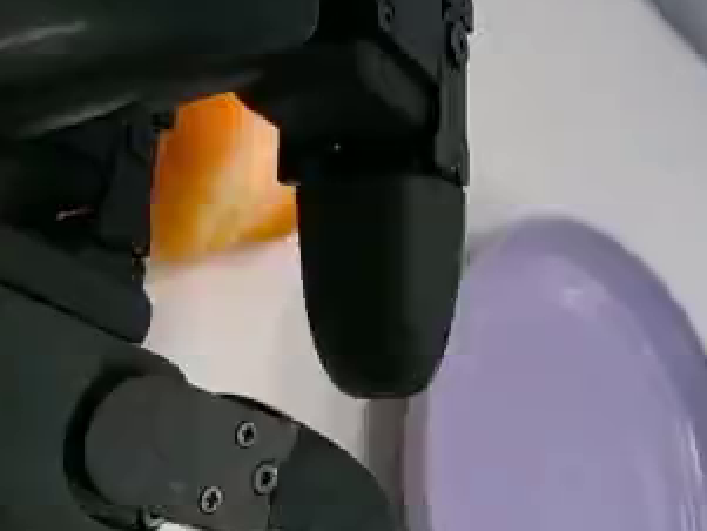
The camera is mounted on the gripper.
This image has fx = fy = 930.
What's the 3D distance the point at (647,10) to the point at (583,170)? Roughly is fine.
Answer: 0.14 m
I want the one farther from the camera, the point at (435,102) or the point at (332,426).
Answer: The point at (332,426) is farther.
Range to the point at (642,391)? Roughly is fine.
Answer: Approximately 0.37 m.
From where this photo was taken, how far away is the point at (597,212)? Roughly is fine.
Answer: Approximately 0.39 m.
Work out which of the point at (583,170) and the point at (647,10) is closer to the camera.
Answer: The point at (583,170) is nearer.
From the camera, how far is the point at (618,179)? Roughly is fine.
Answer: 0.41 m from the camera.
